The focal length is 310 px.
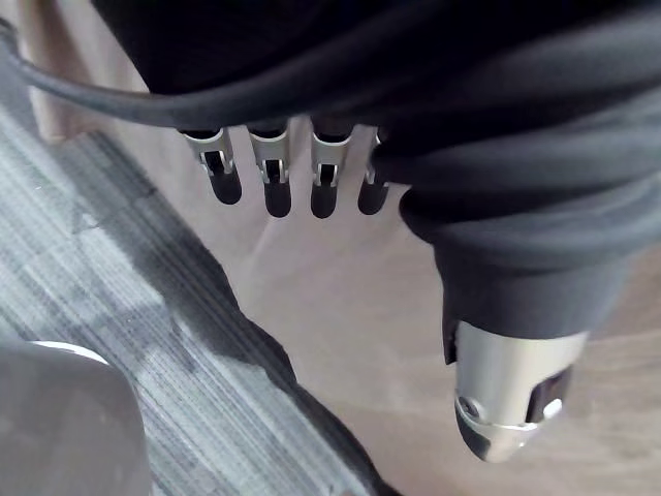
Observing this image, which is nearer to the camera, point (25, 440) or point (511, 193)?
point (511, 193)

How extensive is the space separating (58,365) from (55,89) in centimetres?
15.8

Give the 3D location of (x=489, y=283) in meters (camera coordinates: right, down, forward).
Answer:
(0.027, 0.005, 0.056)

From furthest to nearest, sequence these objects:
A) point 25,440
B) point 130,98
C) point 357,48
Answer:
point 25,440 → point 130,98 → point 357,48

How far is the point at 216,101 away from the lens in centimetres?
6.8

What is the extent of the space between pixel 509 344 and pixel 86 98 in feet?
0.375

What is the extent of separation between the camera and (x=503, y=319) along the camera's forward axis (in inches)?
2.38

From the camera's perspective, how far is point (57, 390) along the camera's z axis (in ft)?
0.537

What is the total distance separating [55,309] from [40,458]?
0.489 metres

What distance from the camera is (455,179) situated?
49 millimetres

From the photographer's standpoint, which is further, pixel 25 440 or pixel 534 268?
pixel 25 440

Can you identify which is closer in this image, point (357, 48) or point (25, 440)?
point (357, 48)

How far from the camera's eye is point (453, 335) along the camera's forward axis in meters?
0.078

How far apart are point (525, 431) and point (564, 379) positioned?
0.065 feet

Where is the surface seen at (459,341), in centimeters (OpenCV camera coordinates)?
(3.0, 2.1, 7.7)

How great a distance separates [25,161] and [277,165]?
2.070 feet

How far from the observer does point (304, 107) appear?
0.205ft

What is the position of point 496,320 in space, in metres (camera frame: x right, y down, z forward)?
(0.031, 0.012, 0.062)

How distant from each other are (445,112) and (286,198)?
12.4cm

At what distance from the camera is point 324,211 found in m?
0.182

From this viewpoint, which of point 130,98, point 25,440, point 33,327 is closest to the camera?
point 130,98

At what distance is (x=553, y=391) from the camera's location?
6.1 centimetres

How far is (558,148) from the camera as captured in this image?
0.144ft
